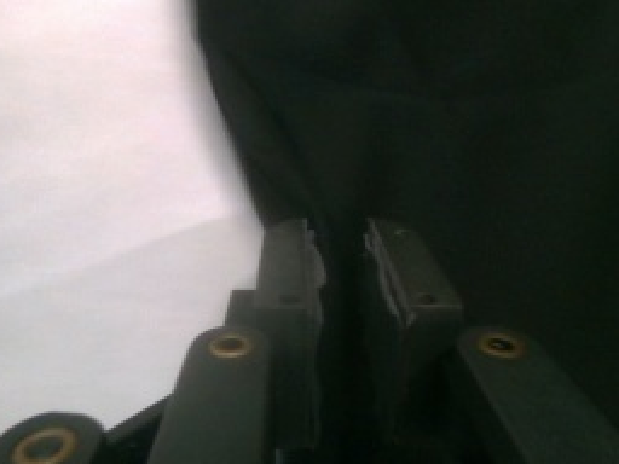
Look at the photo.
Input: Guess how far the spot at column 320, row 199 is from the lens. Report lengths in inches.
Output: Looking through the camera, the spot at column 320, row 199 is about 4.1 inches away.
Input: Please tell me the depth of the spot at column 1, row 223 as seen from the camera. Report lengths in inches.
Output: The distance between the lens and the spot at column 1, row 223 is 4.1 inches.
Input: The spot at column 20, row 192 to the spot at column 1, row 223, how far? Report lengths in inches.
Output: The distance of the spot at column 20, row 192 from the spot at column 1, row 223 is about 0.3 inches.
Input: Figure out whether the spot at column 528, row 146 or the spot at column 330, row 368 is nearer the camera.
Output: Of the two, the spot at column 330, row 368 and the spot at column 528, row 146, the one nearest the camera is the spot at column 330, row 368.
Input: Given 7.4 inches, is the spot at column 247, row 61 nearer the camera than that? Reply YES or NO.
Output: YES.
Input: Is the camera closer to the spot at column 530, row 378 than to the spot at column 20, row 192? Reply YES or NO.
Output: YES.
